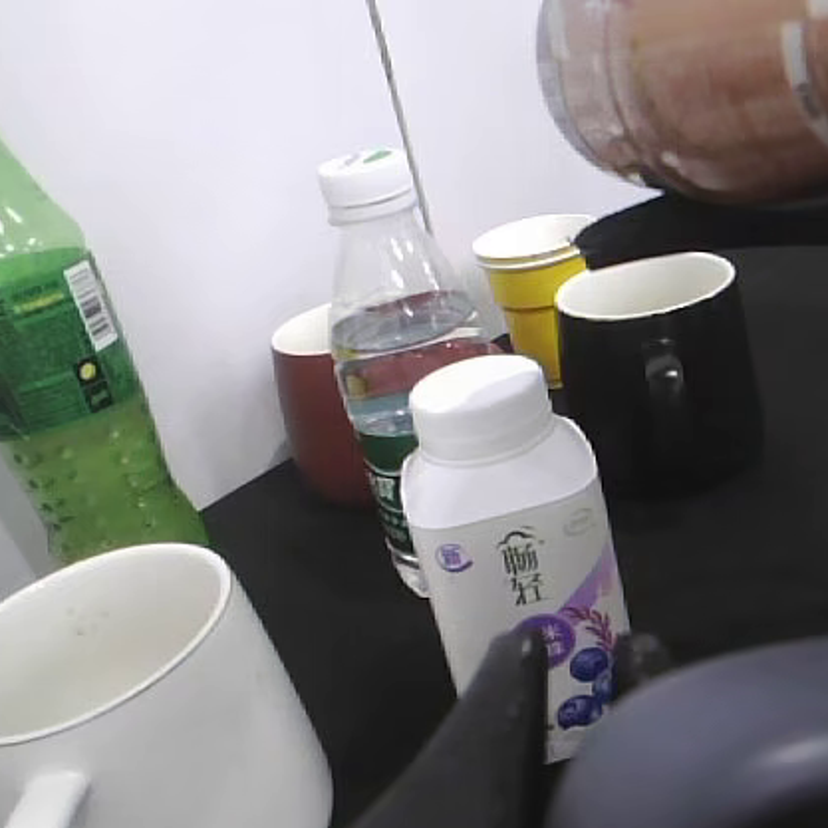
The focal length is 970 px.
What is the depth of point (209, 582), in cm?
27.0
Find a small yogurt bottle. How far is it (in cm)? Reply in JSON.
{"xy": [505, 537], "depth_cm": 25.9}
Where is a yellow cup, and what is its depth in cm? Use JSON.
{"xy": [531, 269], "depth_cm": 50.6}
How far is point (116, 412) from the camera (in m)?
0.378
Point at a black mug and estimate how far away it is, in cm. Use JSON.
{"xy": [652, 370], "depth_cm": 38.8}
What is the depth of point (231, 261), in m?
0.488
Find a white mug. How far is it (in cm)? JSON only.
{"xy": [96, 733], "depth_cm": 22.0}
